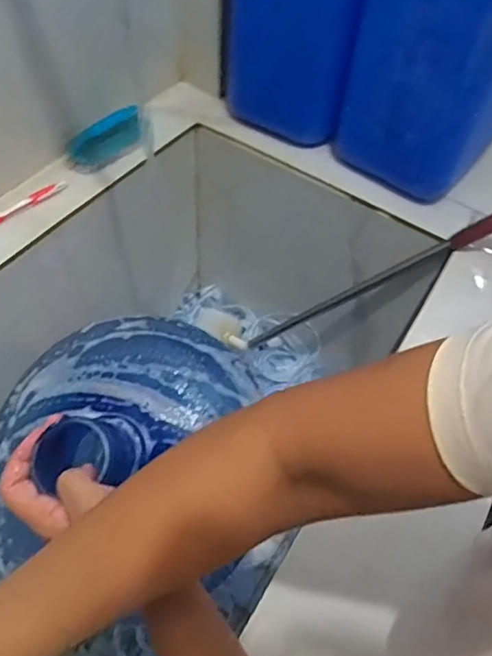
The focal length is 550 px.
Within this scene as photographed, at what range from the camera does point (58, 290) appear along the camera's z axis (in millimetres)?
701

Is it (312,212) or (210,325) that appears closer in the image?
(312,212)

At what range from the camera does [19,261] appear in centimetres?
64.2

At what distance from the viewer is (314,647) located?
1.443 feet

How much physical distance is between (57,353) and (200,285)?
1.679 feet

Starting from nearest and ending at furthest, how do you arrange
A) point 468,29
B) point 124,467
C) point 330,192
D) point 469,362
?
point 469,362
point 124,467
point 468,29
point 330,192

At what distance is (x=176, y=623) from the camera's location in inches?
13.80

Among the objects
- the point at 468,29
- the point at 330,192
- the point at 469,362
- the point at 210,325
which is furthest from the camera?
the point at 210,325

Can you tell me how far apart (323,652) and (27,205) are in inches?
21.00

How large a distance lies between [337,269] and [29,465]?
1.804ft

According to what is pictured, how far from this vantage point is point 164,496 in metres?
0.285

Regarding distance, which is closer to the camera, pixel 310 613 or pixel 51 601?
pixel 51 601

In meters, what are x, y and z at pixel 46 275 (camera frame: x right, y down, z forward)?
(-0.240, -0.067, 0.676)

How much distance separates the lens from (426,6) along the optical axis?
52.5 centimetres

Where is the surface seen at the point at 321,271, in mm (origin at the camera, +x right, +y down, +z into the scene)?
(118, -93, 851)

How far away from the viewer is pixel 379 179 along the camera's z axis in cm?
70.3

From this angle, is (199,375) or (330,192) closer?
(199,375)

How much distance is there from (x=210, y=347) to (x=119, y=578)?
0.815 ft

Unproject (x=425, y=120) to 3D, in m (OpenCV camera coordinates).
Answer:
(0.225, -0.261, 0.650)

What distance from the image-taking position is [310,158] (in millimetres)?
725

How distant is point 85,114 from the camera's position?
684 mm

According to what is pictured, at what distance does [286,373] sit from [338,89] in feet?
1.643

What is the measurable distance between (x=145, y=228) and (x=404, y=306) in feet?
1.331
